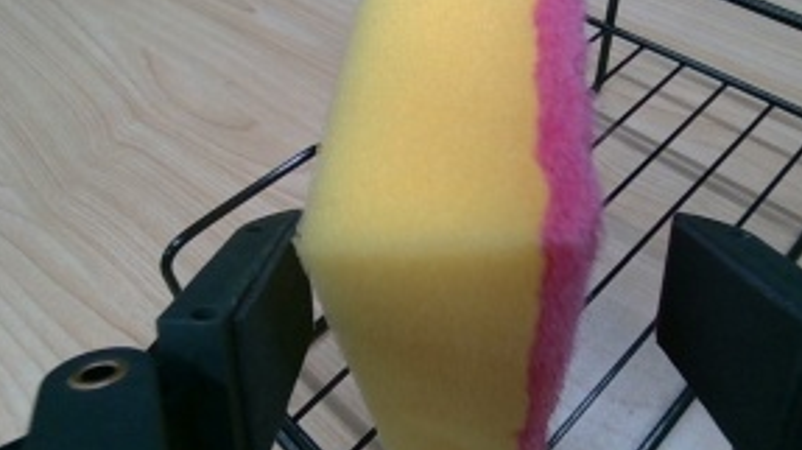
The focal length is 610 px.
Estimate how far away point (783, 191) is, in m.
0.23
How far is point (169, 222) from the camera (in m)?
0.25
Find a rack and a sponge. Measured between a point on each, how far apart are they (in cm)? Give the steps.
Rack: at (697, 129), depth: about 25.6 cm
Sponge: at (448, 230), depth: about 5.7 cm
Difference across the image: about 11.7 cm
Depth difference = 25.6 - 5.7 = 19.9 cm
Straight-line distance = sqrt(difference across the image^2 + depth difference^2) = sqrt(11.7^2 + 19.9^2) = 23.1 cm
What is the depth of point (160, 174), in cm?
26.9
